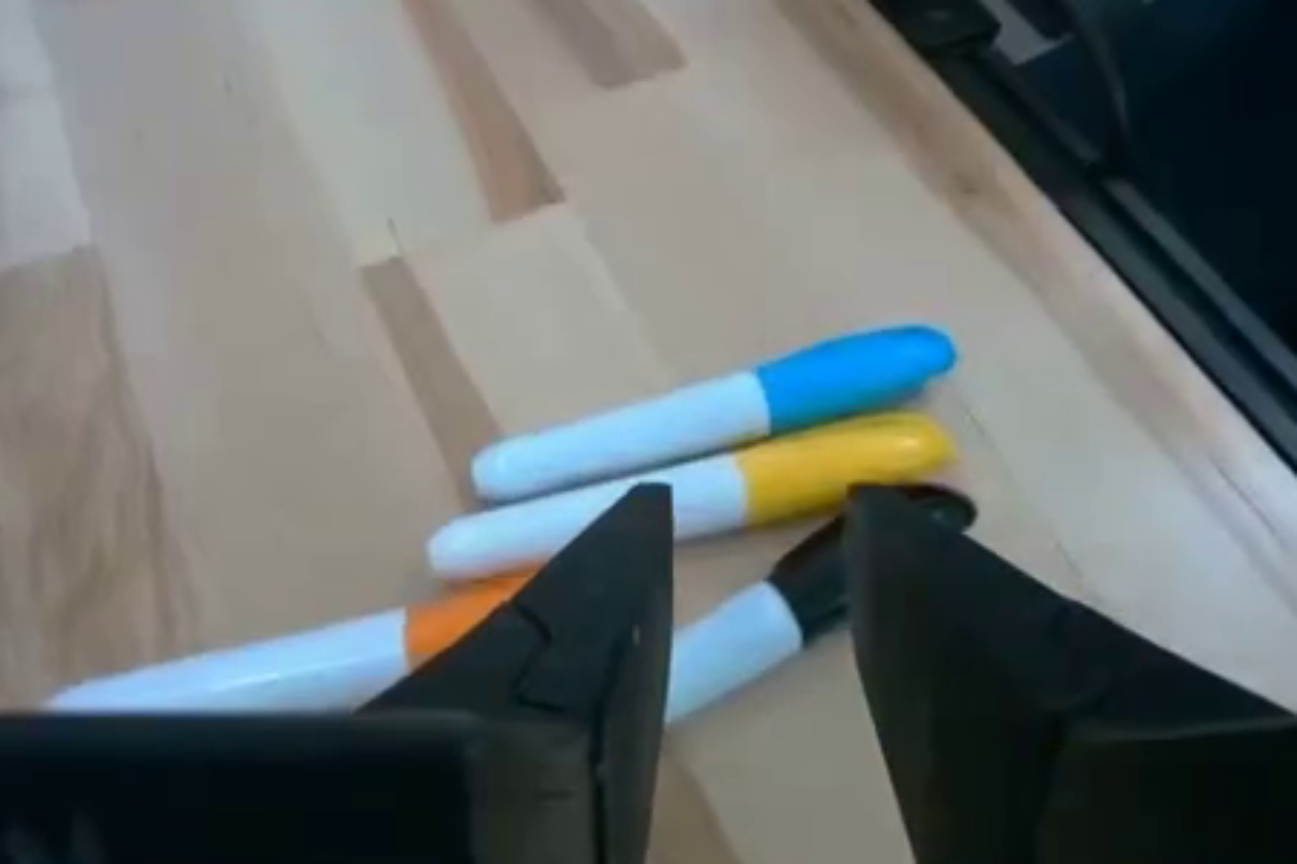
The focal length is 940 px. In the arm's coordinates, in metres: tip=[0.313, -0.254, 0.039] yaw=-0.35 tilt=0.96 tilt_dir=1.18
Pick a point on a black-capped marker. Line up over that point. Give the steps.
Black-capped marker: at (804, 596)
Where the gripper would land: (734, 643)
Gap right in the image ≈ 0.011 m
Gap up in the image ≈ 0.007 m
Image right, in the arm's axes = (cos(yaw), sin(yaw)) = (cos(-0.35), sin(-0.35)) = (0.939, -0.343)
Image up, in the arm's axes = (-sin(yaw), cos(yaw)) = (0.343, 0.939)
Move = gap right * image right + gap up * image up = 0.011 * (0.939, -0.343) + 0.007 * (0.343, 0.939) = (0.013, 0.003) m
Target = tip + move = (0.313, -0.254) + (0.013, 0.003) = (0.326, -0.251) m
Distance to move = sqrt(0.013^2 + 0.003^2) = 0.013 m
Lined up before moving (within 0.02 m)? 0.013 < 0.02, so yes
